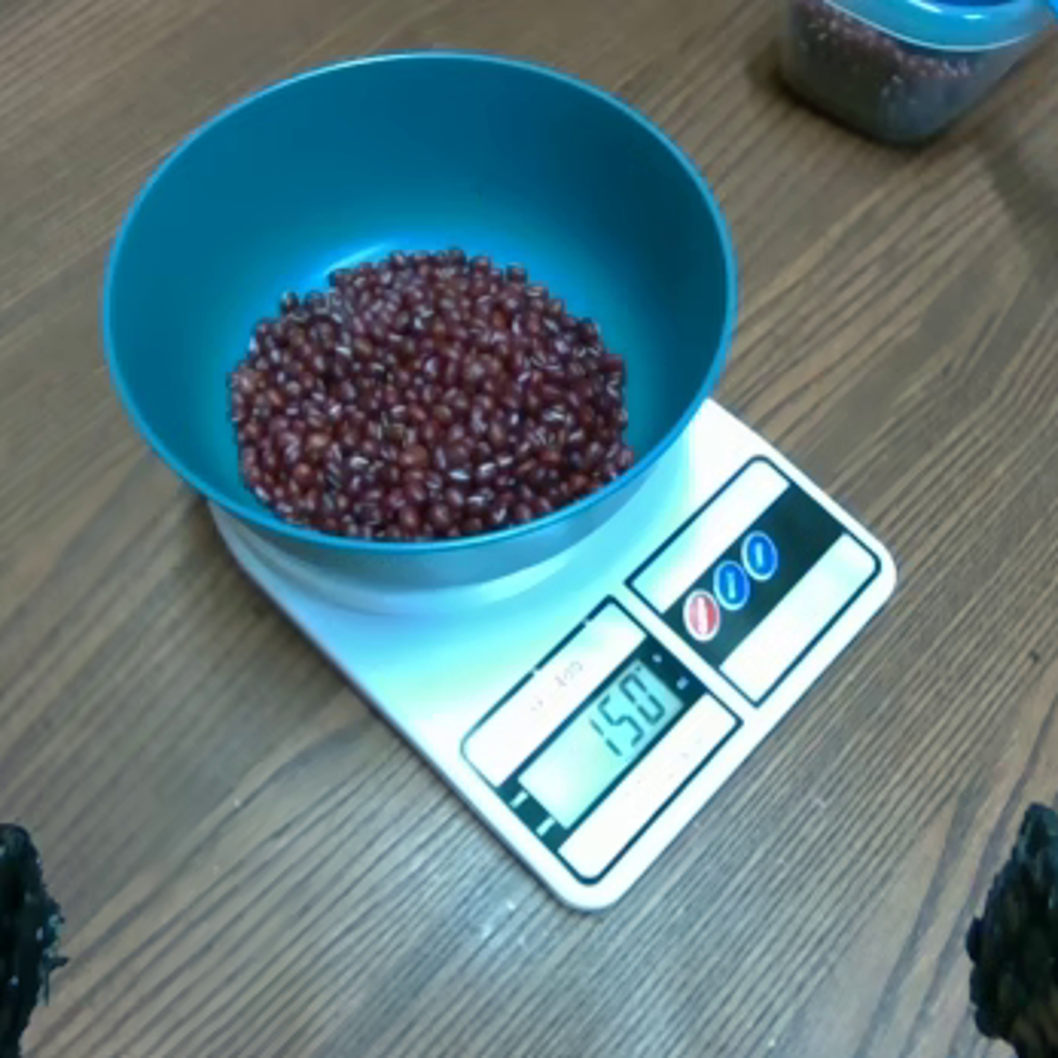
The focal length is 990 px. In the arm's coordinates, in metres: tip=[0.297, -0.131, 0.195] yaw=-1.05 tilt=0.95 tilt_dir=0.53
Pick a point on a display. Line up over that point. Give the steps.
Display: pixel (635, 708)
Where the gripper would land: (532, 1000)
Offset right in the image ≈ 0.031 m
Offset up in the image ≈ 0.079 m
Image right, in the arm's axes = (cos(yaw), sin(yaw)) = (cos(-1.05), sin(-1.05)) = (0.498, -0.867)
Image up, in the arm's axes = (-sin(yaw), cos(yaw)) = (0.867, 0.498)
Move = offset right * image right + offset up * image up = 0.031 * (0.498, -0.867) + 0.079 * (0.867, 0.498) = (0.084, 0.012) m
Goal = tip + move = (0.297, -0.131) + (0.084, 0.012) = (0.381, -0.119) m
Length of the move = sqrt(0.084^2 + 0.012^2) = 0.085 m
Lined up before the move (within 0.02 m)? 0.085 >= 0.02, so no
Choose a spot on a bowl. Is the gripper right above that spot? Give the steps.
Bowl: pixel (425, 150)
Where the gripper would land: (532, 1000)
Offset right in the image ≈ -0.037 m
Offset up in the image ≈ 0.245 m
Image right, in the arm's axes = (cos(yaw), sin(yaw)) = (cos(-1.05), sin(-1.05)) = (0.498, -0.867)
Image up, in the arm's axes = (-sin(yaw), cos(yaw)) = (0.867, 0.498)
Move = offset right * image right + offset up * image up = -0.037 * (0.498, -0.867) + 0.245 * (0.867, 0.498) = (0.194, 0.154) m
Goal = tip + move = (0.297, -0.131) + (0.194, 0.154) = (0.491, 0.023) m
Length of the move = sqrt(0.194^2 + 0.154^2) = 0.248 m
Lined up (within 0.02 m)? 0.248 >= 0.02, so no
